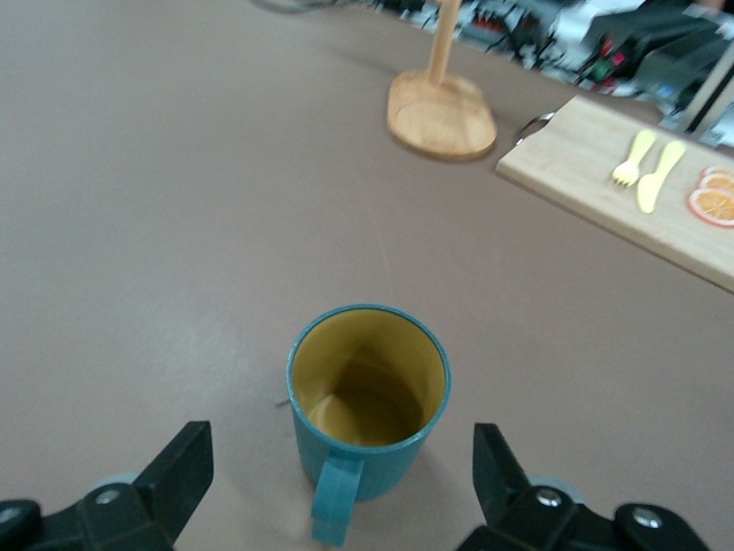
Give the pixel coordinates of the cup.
(x=368, y=395)
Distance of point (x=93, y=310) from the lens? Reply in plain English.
Roughly 34.2 centimeters.
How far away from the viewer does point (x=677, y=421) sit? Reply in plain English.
Looks like 32.8 centimeters.
